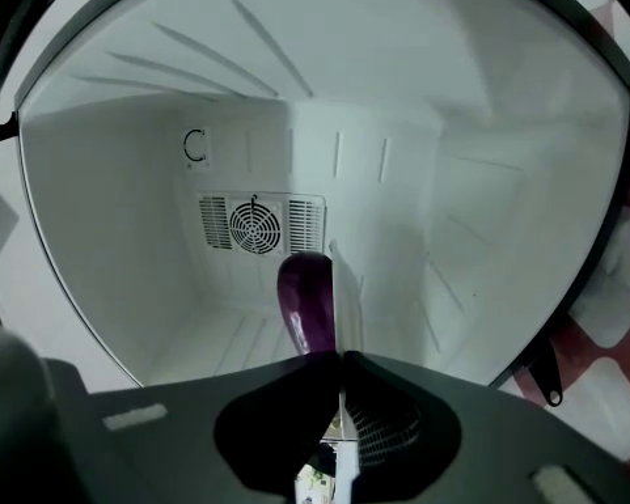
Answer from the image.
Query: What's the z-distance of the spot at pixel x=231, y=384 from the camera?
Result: 2.5 in
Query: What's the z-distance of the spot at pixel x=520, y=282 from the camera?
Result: 3.8 in
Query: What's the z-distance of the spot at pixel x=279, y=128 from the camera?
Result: 9.1 in
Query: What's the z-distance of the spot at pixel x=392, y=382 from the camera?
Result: 2.5 in
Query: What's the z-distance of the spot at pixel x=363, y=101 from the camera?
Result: 7.8 in
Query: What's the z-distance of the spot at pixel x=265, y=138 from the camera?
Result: 9.4 in
